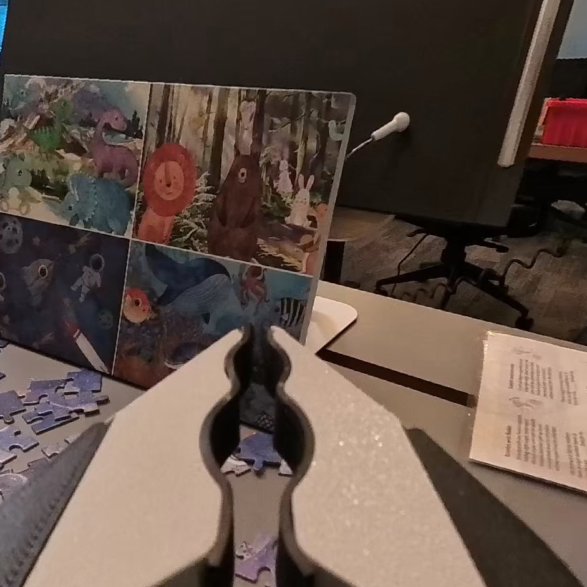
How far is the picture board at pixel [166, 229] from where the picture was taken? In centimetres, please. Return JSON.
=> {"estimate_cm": 37.7}
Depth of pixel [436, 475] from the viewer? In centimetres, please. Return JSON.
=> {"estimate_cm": 8.2}
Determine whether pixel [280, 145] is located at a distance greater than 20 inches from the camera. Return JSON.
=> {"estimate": false}
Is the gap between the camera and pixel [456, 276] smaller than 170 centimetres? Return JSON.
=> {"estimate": false}
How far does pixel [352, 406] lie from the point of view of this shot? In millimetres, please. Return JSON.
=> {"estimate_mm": 99}
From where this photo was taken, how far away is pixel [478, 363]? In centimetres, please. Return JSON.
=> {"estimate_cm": 46.1}
